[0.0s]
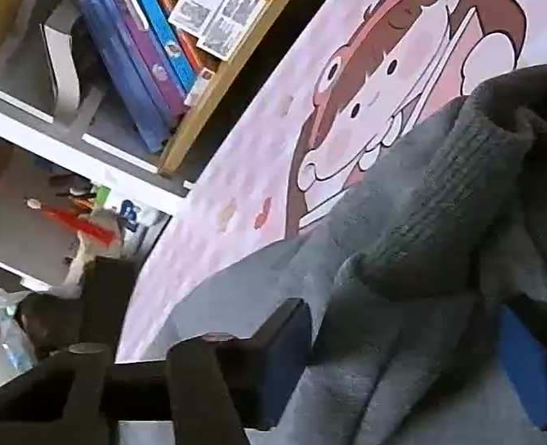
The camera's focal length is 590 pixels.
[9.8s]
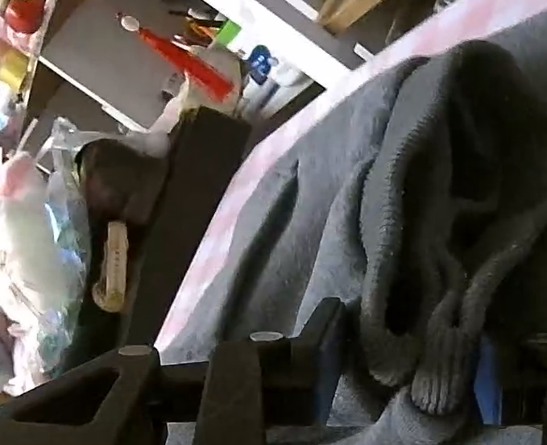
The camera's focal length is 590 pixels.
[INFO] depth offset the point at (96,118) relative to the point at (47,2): 7.7 inches
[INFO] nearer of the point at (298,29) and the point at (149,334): the point at (298,29)
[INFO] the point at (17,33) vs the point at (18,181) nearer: the point at (18,181)
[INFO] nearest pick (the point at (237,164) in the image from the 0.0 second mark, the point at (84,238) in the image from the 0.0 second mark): the point at (237,164) in the image from the 0.0 second mark
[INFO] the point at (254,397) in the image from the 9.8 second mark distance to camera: 3.1 inches
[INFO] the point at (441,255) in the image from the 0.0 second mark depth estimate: 5.3 inches
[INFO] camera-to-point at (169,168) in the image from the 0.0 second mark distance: 29.2 inches
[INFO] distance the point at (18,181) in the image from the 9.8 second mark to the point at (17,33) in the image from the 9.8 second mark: 10.7 inches
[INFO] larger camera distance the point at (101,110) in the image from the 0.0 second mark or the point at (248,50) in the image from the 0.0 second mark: the point at (101,110) in the image from the 0.0 second mark
